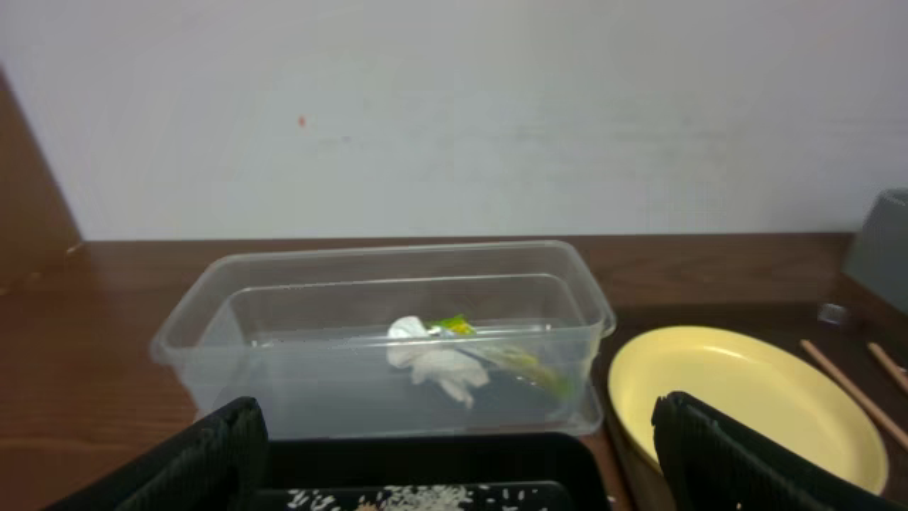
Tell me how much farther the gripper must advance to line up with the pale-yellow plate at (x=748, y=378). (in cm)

About 24 cm.

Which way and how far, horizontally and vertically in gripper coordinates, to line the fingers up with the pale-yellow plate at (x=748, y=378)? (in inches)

It's 10 in right and 8 in down in the gripper's frame.

